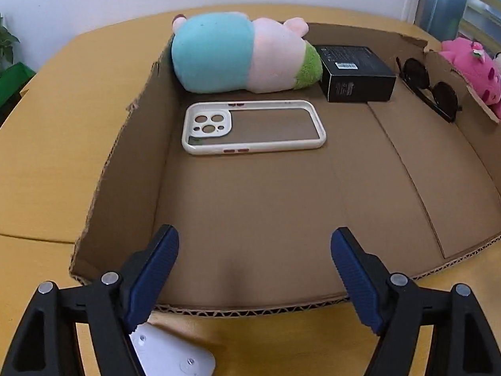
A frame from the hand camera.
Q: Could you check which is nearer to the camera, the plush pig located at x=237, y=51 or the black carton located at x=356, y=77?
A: the plush pig
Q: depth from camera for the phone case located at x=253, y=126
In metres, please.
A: ~0.261 m
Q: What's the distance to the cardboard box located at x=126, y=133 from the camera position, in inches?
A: ~6.0 in
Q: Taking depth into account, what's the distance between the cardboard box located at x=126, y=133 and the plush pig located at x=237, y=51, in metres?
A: ~0.148 m
